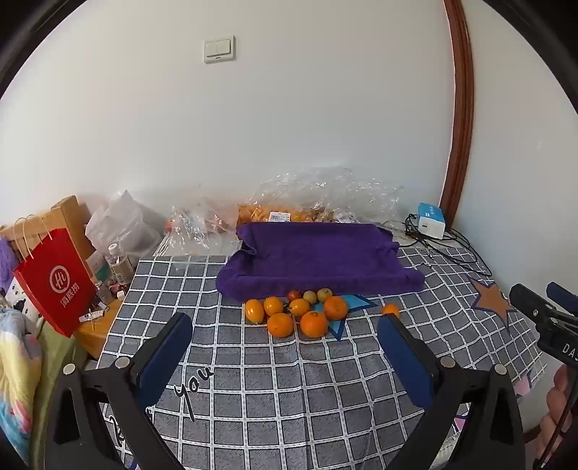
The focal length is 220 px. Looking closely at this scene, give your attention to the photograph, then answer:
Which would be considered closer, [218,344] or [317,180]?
[218,344]

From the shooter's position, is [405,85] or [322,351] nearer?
[322,351]

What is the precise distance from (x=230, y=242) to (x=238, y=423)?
0.371 m

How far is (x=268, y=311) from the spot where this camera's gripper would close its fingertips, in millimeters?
225

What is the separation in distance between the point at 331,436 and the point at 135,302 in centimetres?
40.2

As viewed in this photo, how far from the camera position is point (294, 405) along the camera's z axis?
0.231 meters

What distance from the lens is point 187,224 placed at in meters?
0.500

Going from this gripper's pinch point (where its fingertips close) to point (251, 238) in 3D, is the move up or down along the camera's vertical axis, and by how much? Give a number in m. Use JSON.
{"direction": "up", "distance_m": 0.064}

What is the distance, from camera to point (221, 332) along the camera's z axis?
0.322 m

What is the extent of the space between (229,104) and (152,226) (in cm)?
49.3

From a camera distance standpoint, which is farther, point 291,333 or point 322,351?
point 291,333

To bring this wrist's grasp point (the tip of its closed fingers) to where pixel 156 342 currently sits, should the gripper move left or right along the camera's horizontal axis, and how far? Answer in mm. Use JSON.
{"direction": "left", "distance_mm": 54}

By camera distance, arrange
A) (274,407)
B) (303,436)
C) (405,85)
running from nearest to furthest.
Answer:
(303,436) < (274,407) < (405,85)

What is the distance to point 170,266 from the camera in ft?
1.432

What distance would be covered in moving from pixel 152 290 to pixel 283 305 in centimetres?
26.6

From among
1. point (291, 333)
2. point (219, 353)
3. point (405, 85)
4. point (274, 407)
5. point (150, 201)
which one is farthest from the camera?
point (150, 201)

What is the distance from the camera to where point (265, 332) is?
0.330m

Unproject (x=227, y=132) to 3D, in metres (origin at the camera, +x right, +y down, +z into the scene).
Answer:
(-0.167, -0.338, 0.558)

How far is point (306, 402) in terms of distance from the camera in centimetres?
23.4

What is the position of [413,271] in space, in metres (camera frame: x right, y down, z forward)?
(0.260, 0.041, 0.396)

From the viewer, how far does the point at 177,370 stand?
257 mm

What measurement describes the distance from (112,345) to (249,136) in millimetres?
605

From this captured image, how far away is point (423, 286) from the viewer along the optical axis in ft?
1.310

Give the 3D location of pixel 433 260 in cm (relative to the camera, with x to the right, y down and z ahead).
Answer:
(38.2, 2.5, 48.2)

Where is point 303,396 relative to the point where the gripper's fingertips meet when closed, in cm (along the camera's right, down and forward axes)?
(2.4, 15.2, 11.0)

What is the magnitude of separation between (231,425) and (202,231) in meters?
0.416

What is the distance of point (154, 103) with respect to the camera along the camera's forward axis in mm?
472
